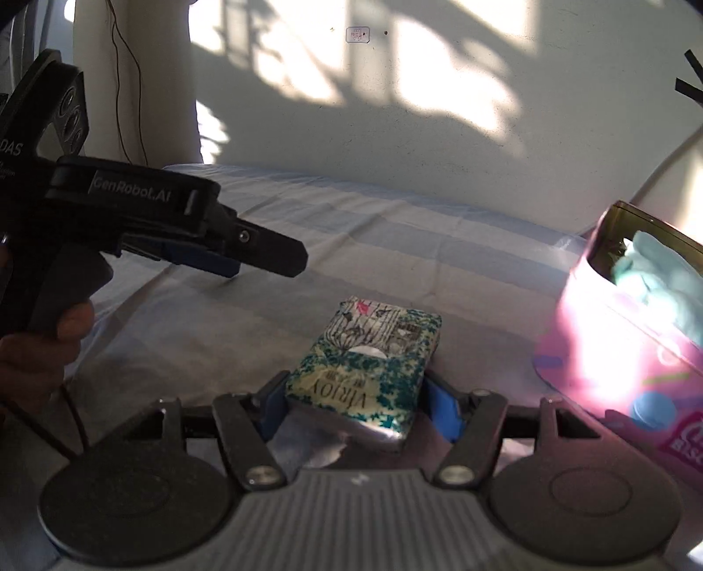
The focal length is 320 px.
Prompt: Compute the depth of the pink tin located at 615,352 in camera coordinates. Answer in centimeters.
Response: 12.0 cm

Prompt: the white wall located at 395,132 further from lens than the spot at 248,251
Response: Yep

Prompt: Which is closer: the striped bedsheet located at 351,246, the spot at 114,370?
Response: The spot at 114,370

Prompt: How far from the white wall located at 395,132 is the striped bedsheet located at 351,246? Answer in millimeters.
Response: 214 mm

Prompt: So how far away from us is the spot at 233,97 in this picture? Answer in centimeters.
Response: 43.8 cm

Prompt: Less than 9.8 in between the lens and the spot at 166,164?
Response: Nope

